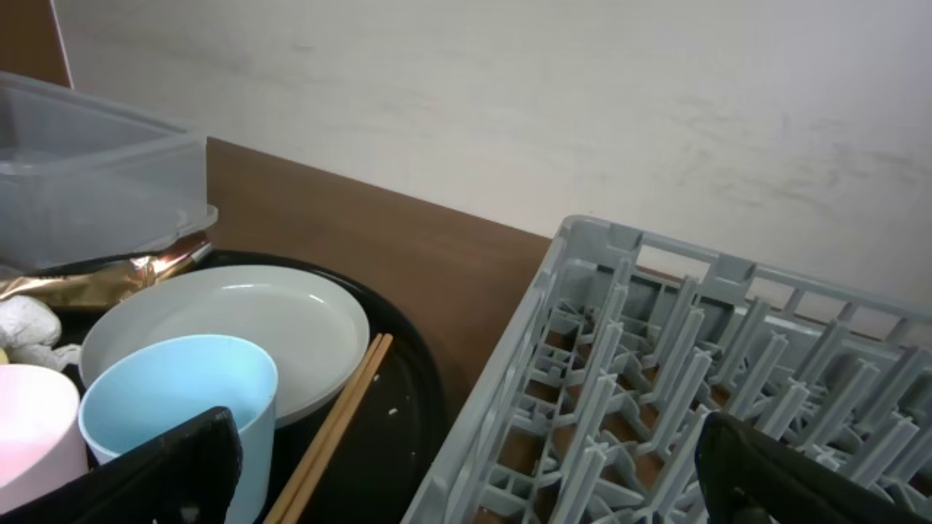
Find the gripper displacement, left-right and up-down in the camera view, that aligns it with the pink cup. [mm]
Left: 154 mm / down: 66 mm
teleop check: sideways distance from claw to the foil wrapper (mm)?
Left: 288 mm
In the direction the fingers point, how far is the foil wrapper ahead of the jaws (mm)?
245 mm
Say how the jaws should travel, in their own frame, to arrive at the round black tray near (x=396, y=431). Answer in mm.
Left: 44 mm / down: 162 mm / forward: 165 mm
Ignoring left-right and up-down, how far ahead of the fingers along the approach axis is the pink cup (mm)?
54 mm
